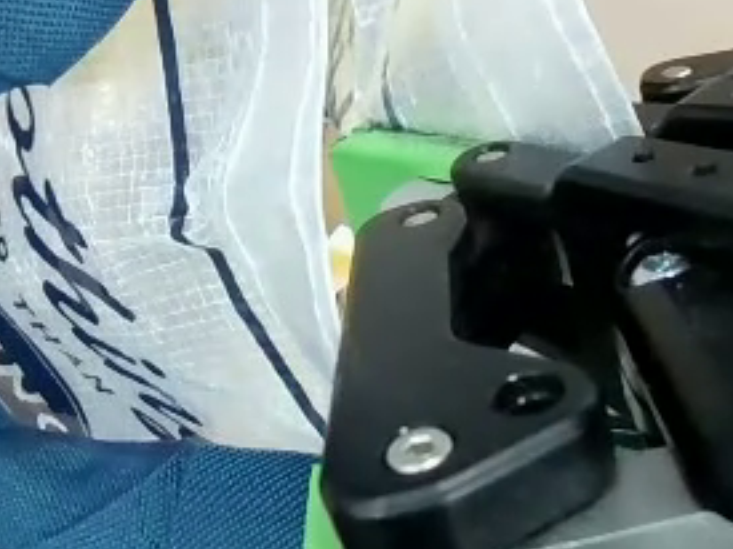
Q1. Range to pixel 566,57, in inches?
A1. Approx. 4 in.

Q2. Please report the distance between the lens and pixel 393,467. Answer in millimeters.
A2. Approx. 69 mm.

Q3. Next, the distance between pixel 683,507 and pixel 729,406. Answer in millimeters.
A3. Approx. 8 mm.

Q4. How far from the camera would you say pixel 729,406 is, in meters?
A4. Approx. 0.07 m.

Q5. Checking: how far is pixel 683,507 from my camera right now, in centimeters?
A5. Approx. 7 cm.

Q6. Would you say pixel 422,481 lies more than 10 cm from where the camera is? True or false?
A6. False.

